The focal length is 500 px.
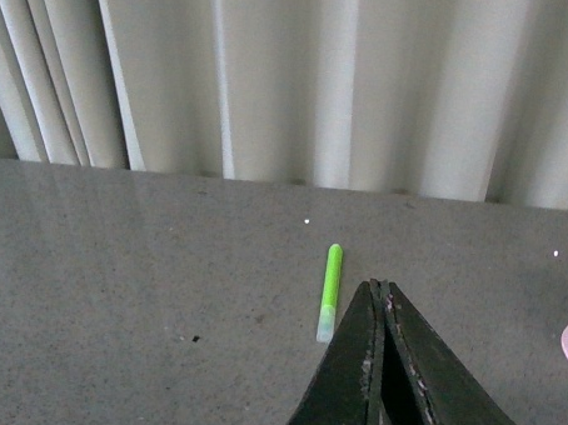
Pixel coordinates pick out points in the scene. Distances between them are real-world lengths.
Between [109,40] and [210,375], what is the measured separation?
411 mm

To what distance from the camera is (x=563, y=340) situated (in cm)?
46.9

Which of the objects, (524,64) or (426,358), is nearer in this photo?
(426,358)

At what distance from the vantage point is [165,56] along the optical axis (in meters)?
0.64

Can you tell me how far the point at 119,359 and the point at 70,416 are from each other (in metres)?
0.06

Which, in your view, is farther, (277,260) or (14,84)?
(14,84)

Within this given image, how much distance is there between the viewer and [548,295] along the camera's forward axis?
526 mm

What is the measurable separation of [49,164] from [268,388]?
1.644 feet

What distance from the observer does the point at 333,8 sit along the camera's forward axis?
0.56 metres

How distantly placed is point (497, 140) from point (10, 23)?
2.016 ft

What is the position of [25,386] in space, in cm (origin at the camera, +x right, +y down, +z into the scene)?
(-21.4, 14.5, 43.7)

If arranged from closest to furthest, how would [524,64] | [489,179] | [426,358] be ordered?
[426,358] < [524,64] < [489,179]

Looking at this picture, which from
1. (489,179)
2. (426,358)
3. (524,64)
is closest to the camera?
(426,358)

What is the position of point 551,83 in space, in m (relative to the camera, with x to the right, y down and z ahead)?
(0.335, -0.162, 0.594)

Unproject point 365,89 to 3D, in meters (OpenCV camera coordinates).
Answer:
(0.100, -0.150, 0.599)

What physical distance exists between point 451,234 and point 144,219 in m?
0.38

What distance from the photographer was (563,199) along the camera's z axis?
2.147 feet

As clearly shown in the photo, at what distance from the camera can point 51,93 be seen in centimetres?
68.4

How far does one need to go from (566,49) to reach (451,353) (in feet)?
2.03

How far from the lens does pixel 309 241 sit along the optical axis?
602 millimetres

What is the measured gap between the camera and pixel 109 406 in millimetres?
420

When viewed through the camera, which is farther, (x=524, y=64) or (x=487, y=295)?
(x=524, y=64)

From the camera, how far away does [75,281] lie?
545 mm
